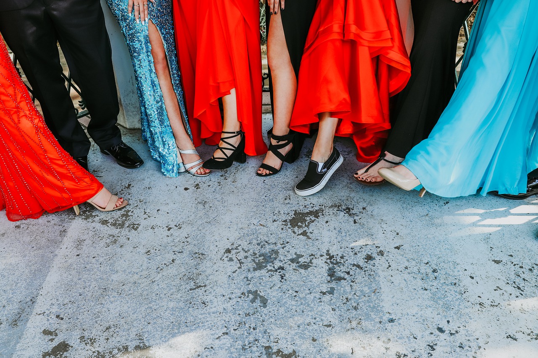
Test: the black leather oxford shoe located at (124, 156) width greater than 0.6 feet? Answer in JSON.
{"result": false}

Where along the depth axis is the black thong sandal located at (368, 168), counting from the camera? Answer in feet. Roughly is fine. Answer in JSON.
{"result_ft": 6}

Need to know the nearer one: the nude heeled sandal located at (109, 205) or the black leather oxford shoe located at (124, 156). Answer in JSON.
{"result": "nude heeled sandal"}

